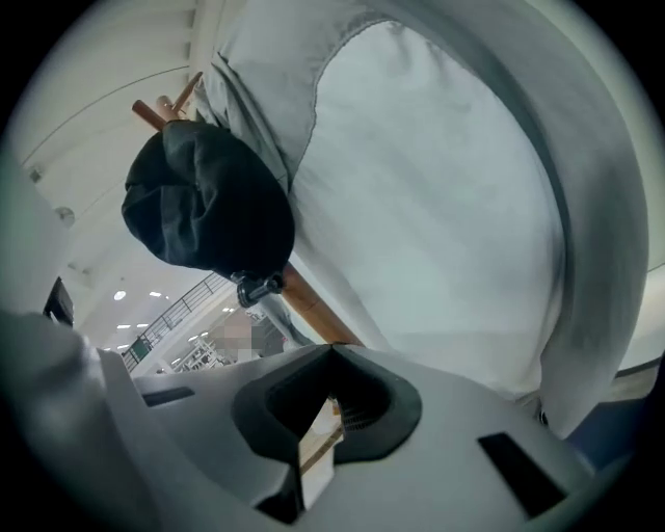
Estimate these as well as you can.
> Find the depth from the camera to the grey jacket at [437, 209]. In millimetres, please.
About 80 millimetres.
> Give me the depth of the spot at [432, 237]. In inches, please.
About 3.6 inches.
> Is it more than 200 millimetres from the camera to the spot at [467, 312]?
No.
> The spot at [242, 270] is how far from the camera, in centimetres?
About 12.6 centimetres.
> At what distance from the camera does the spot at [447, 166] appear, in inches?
About 2.6 inches.
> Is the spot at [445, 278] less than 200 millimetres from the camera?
Yes.
